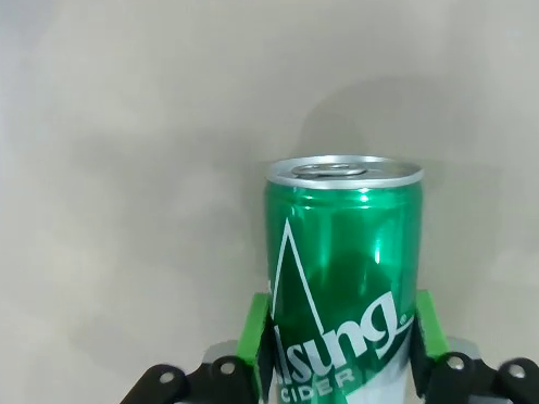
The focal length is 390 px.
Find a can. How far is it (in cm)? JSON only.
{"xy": [343, 216], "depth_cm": 10.8}
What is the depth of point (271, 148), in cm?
15.2
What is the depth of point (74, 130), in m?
0.155
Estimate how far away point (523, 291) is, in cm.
16.0
